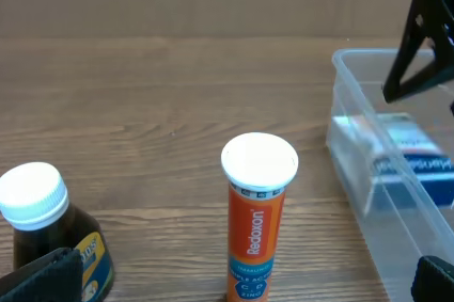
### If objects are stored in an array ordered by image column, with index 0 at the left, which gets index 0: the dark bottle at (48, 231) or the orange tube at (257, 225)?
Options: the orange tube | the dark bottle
the dark bottle

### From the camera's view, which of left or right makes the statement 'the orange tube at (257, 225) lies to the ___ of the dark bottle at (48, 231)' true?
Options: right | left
right

